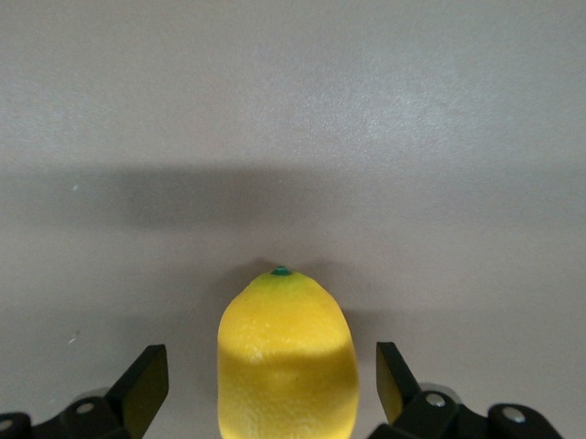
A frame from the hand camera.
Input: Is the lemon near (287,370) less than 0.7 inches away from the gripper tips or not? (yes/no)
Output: No.
